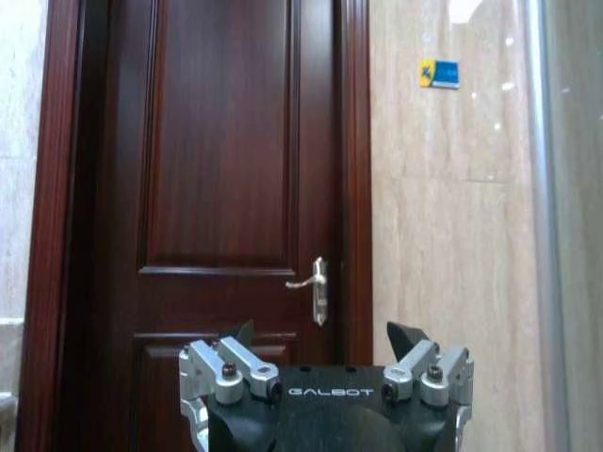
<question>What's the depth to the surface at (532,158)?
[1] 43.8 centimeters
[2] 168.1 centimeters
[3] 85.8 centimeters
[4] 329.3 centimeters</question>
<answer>[3]</answer>
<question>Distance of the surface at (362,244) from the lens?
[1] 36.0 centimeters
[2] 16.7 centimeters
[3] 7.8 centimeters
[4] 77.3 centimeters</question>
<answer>[4]</answer>
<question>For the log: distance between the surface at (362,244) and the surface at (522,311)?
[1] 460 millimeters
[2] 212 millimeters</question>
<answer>[1]</answer>
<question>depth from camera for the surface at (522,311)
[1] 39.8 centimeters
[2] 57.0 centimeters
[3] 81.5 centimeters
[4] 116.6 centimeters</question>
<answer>[3]</answer>
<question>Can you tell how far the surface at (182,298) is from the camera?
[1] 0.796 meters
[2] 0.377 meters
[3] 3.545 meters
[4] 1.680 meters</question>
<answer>[1]</answer>
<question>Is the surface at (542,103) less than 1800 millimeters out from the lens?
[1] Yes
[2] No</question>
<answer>[1]</answer>
